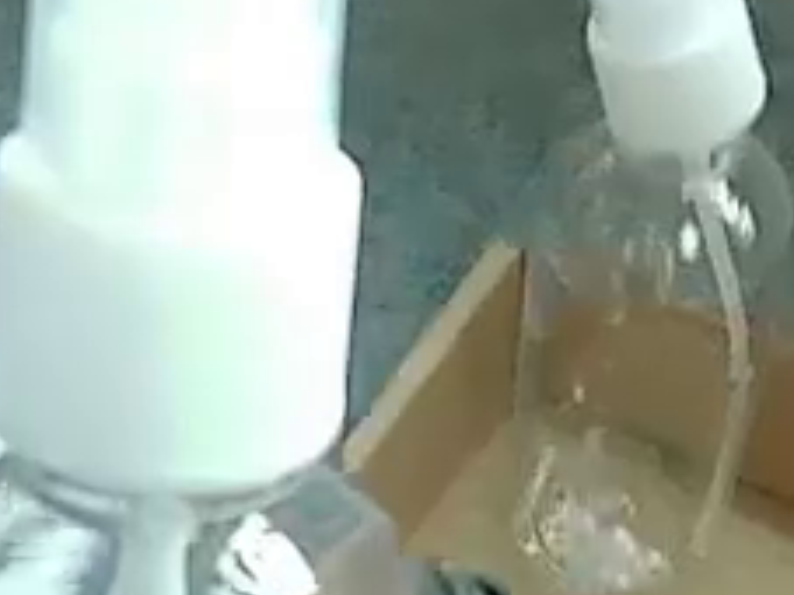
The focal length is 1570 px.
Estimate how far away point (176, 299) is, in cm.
8.7
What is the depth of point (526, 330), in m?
0.28
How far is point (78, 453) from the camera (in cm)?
9.3
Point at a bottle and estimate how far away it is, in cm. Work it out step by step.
Pixel: (659, 236)
Endpoints: (545, 206), (789, 229)
Size in the image = sqrt((789 - 545)^2 + (229 - 206)^2) = 245 px
Actual size: about 3.7 cm
Distance = focal length * actual size / size in the image = 1570 * 3.7 / 245 = 23.7 cm
